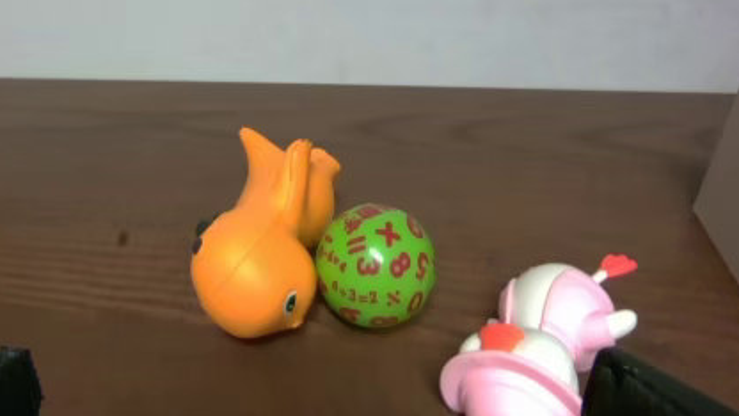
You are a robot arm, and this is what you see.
viewer distance to the spot at <226, 194> = 45 centimeters
measured depth of the spot at <590, 217> = 44 centimeters
farther item, the spot at <96, 16> vs the spot at <716, 180> = The spot at <96, 16>
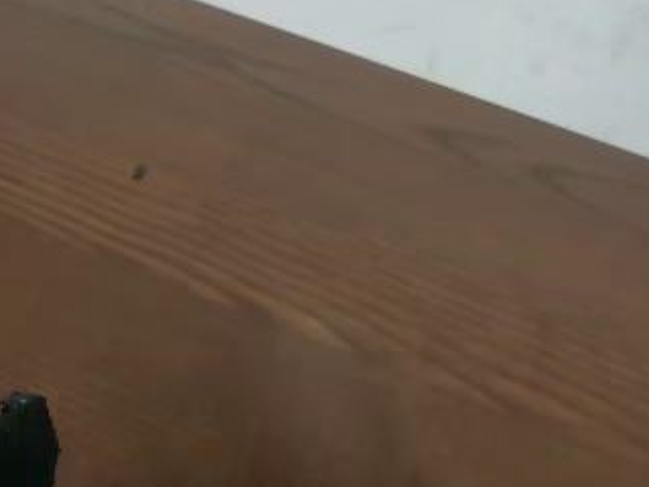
viewer distance to the spot at <501, 285> = 39 centimeters
measured depth of the spot at <428, 461> = 29 centimeters
farther item, the spot at <183, 104> vs the spot at <100, 350> = The spot at <183, 104>
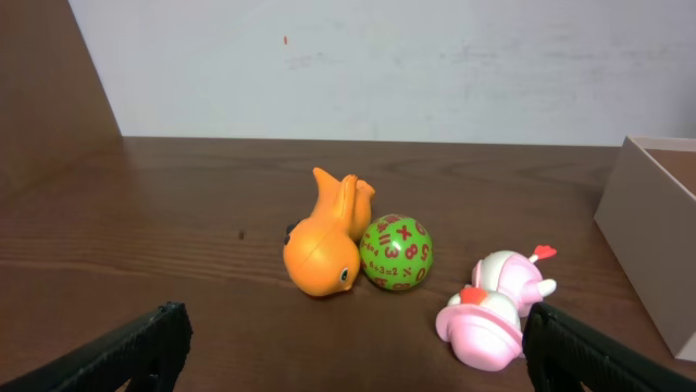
viewer distance to the spot at <218, 236> = 41 centimeters
measured depth of the spot at <306, 283> = 30 centimeters
farther item, the spot at <92, 205> vs the spot at <650, 160> = The spot at <92, 205>
